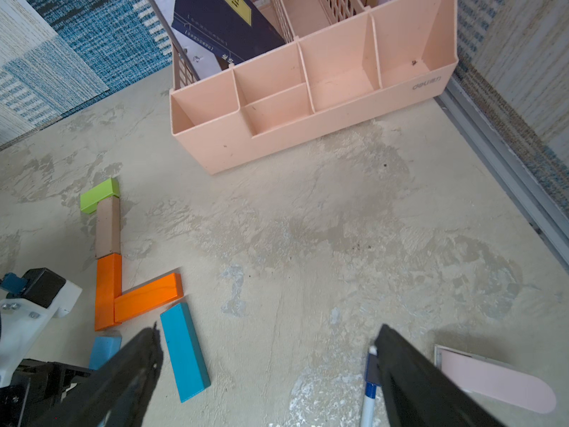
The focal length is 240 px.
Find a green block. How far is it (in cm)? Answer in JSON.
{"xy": [106, 189], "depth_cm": 38.6}
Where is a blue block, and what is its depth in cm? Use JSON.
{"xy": [191, 375], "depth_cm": 25.5}
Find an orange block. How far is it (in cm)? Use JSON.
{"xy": [163, 291], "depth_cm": 29.9}
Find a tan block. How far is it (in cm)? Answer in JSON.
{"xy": [108, 212], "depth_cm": 36.7}
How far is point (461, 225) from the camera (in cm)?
25.3
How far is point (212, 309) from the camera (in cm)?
28.9
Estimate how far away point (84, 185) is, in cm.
42.6
